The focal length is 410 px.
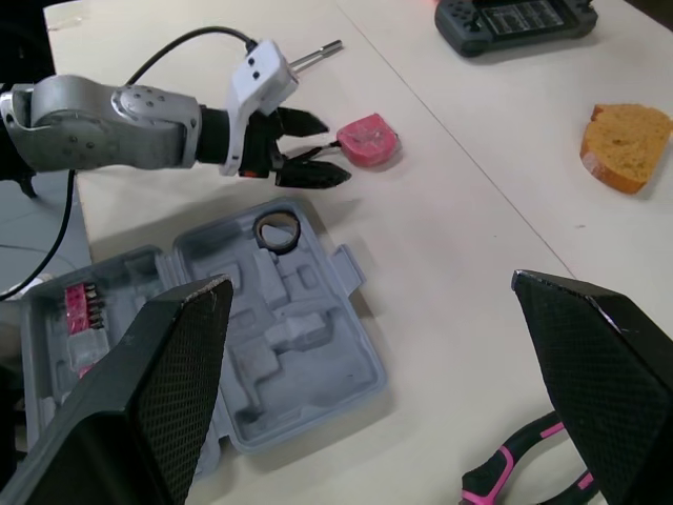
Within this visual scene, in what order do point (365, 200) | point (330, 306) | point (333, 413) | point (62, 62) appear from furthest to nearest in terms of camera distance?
point (62, 62)
point (365, 200)
point (330, 306)
point (333, 413)

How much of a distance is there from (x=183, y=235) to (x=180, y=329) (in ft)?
1.047

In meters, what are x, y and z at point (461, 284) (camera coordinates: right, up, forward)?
(0.105, -0.030, 0.359)

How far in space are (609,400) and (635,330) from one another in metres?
0.013

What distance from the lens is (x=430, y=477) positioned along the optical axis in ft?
0.918

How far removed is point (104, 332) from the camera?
33.2 centimetres

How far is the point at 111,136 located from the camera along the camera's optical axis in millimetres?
305

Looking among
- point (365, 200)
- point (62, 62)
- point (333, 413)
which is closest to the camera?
point (333, 413)

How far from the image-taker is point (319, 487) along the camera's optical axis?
27.7cm

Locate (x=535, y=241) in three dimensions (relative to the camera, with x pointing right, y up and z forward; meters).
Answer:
(0.183, 0.008, 0.383)

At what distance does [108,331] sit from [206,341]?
308 millimetres

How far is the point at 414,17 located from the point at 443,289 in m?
0.426

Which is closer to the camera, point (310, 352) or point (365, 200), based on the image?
point (310, 352)

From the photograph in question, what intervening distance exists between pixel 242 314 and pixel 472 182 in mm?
262

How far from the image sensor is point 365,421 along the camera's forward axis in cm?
29.8

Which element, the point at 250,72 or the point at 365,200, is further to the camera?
the point at 365,200

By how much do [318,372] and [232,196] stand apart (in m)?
0.201

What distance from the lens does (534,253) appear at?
376mm

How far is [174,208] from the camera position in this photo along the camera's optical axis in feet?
1.344

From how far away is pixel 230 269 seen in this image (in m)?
0.364

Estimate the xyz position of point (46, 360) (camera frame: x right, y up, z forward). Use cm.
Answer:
(-23.7, -8.9, 32.7)

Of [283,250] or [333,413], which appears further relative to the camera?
[283,250]

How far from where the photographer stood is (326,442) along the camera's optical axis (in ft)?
0.956
